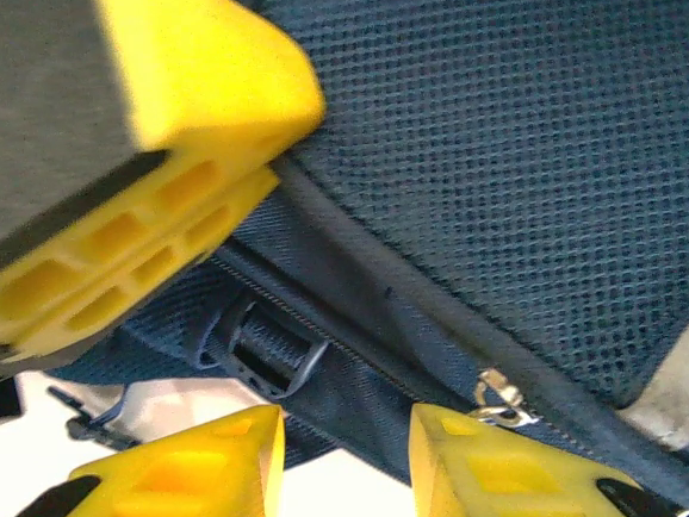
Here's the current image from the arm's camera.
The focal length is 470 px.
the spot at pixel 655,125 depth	7.9 centimetres
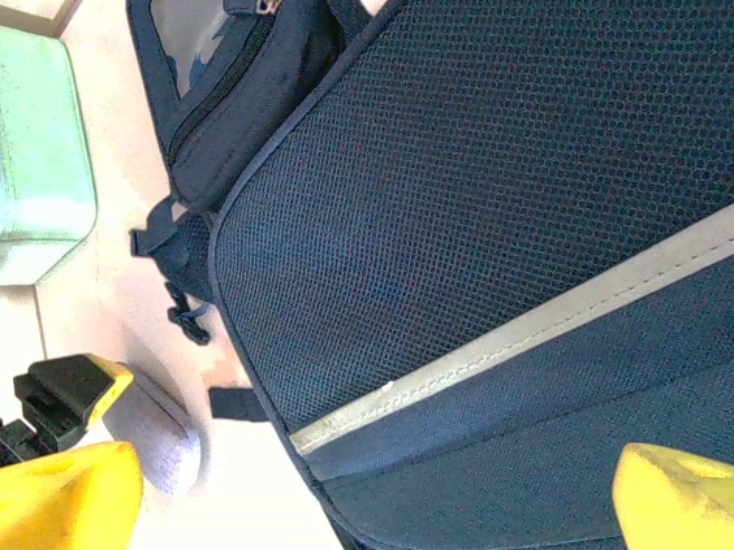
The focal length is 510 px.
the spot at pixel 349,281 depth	17.7 centimetres
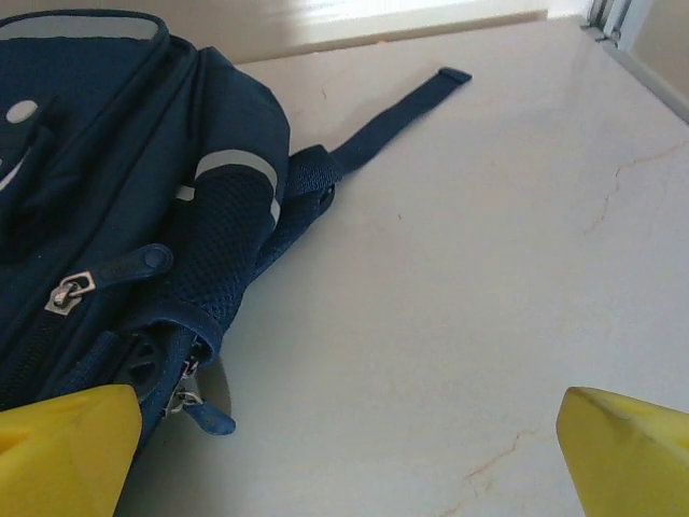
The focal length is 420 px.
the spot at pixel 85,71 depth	21.7 centimetres
